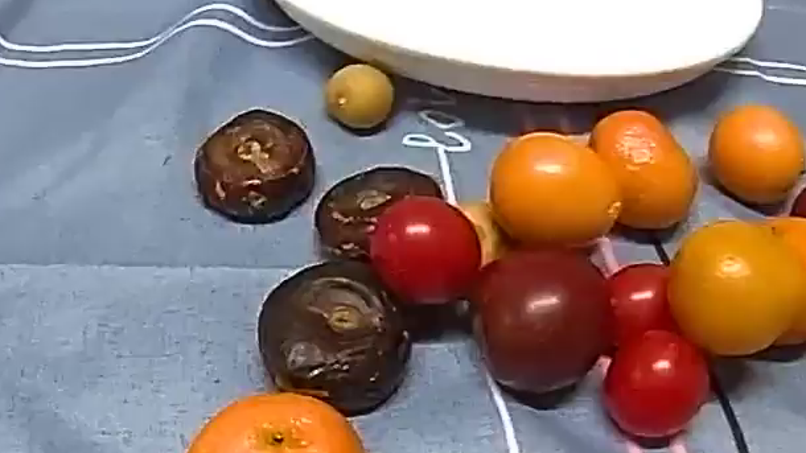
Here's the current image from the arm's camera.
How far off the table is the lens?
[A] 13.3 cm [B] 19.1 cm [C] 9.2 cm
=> B
